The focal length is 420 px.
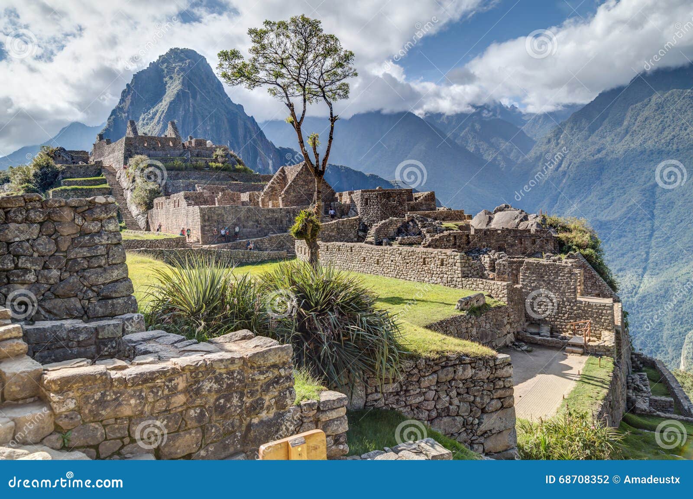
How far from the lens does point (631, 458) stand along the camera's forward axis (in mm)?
9406

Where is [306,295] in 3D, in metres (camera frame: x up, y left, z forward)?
(-0.81, 0.71, 7.35)

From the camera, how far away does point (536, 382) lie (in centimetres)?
1105

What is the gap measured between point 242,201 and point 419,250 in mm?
15696

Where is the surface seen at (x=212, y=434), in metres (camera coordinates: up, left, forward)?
(-1.75, 1.26, 3.95)

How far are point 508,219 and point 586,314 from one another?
37.3 ft

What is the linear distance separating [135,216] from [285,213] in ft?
40.8

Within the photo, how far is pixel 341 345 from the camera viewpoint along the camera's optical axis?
21.8ft

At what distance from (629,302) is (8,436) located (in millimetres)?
82398

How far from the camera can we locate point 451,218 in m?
26.0

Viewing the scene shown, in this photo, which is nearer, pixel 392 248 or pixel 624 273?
pixel 392 248

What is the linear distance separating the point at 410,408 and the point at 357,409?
3.36ft

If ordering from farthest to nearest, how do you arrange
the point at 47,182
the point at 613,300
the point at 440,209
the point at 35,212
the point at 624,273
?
the point at 624,273, the point at 47,182, the point at 440,209, the point at 613,300, the point at 35,212

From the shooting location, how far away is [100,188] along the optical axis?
31.5 meters

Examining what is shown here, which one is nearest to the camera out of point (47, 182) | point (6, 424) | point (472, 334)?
point (6, 424)

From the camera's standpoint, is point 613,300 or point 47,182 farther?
point 47,182

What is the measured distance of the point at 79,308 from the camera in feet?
17.2

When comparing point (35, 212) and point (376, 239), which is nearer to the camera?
point (35, 212)

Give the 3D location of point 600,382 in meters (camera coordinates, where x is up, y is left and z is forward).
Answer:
(-3.58, -6.84, 11.22)

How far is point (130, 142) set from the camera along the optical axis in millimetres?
38031

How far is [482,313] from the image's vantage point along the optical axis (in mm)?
11734

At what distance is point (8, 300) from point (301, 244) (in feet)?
49.1

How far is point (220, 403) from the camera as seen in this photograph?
4000 mm
